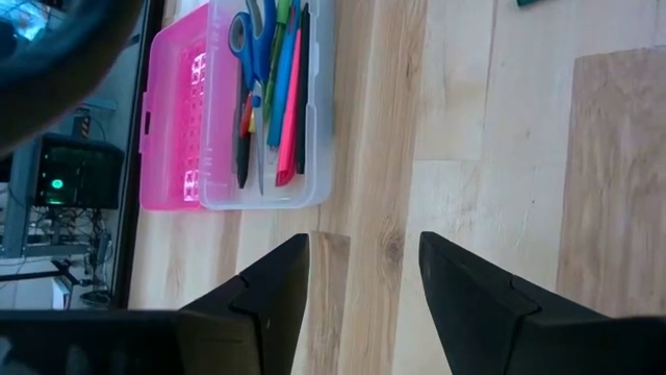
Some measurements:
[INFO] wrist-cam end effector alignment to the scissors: 8.3 cm left, then 9.0 cm up.
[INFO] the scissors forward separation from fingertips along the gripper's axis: 22.9 cm.
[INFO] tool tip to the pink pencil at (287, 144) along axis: 18.1 cm.
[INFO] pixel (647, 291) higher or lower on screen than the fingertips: Lower.
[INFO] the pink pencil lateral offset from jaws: 5.0 cm left.
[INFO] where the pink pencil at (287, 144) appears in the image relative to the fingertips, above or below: Above.
